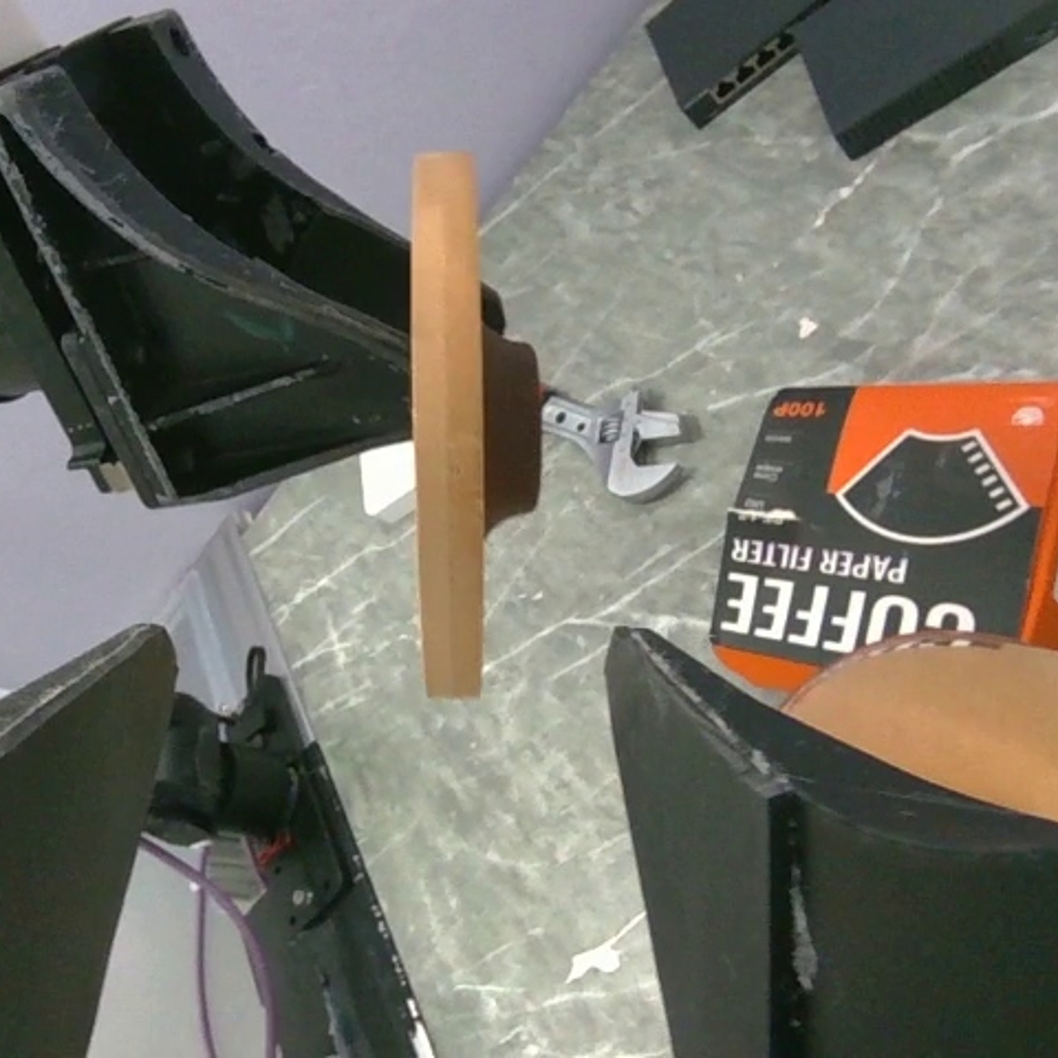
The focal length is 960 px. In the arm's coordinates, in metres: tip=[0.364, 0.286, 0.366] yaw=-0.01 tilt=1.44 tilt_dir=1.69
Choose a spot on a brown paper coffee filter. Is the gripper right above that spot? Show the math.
Brown paper coffee filter: pixel (1050, 737)
Spot straight below the gripper: (1048, 892)
Offset right in the picture: about 0.054 m
Offset up in the picture: about 0.009 m
Picture right, in the arm's axes = (cos(yaw), sin(yaw)) = (cos(-0.01), sin(-0.01)) = (1.000, -0.010)
Picture up, in the arm's axes = (-sin(yaw), cos(yaw)) = (0.010, 1.000)
Move = offset right * picture right + offset up * picture up = 0.054 * (1.000, -0.010) + 0.009 * (0.010, 1.000) = (0.054, 0.008) m
Target = tip + move = (0.364, 0.286) + (0.054, 0.008) = (0.418, 0.294) m
Length of the move = sqrt(0.054^2 + 0.008^2) = 0.055 m
Lined up (within 0.02 m)? 0.055 >= 0.02, so no
